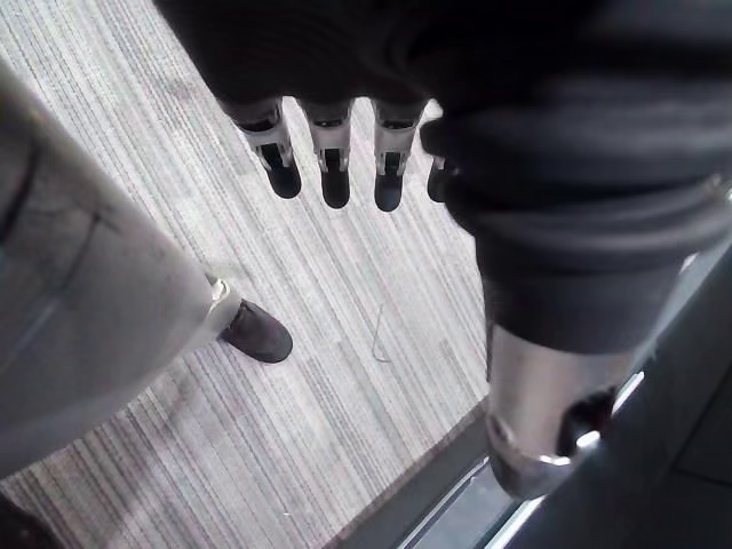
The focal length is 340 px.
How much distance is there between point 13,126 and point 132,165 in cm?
48.8

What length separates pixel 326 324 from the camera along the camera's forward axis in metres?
0.597

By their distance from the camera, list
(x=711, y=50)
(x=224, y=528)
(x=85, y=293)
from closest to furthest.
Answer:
(x=711, y=50) < (x=85, y=293) < (x=224, y=528)

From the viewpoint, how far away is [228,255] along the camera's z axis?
0.544 metres

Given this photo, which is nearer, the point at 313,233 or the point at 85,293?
the point at 85,293

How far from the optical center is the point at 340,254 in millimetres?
625

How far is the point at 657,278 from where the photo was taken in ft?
0.212

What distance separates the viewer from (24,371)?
4.61 inches

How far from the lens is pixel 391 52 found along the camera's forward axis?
64 millimetres

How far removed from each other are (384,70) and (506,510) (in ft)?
2.068

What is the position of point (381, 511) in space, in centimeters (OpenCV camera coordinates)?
(0.9, 36.8, 56.5)

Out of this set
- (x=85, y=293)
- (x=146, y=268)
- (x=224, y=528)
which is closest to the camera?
(x=85, y=293)

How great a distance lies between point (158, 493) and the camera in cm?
46.4

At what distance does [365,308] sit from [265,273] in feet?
0.602

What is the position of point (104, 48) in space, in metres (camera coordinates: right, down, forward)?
(-0.397, -0.344, 0.505)

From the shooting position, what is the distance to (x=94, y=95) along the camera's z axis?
493mm

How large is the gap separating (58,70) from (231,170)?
251 mm

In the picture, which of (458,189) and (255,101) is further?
(255,101)

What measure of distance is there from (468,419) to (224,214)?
1.899 ft

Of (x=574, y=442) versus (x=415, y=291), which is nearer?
(x=574, y=442)

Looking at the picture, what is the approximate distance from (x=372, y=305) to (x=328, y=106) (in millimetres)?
542

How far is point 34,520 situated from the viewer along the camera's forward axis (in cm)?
40.4

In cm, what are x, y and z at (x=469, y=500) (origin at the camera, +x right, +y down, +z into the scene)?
(13.7, 31.6, 51.0)
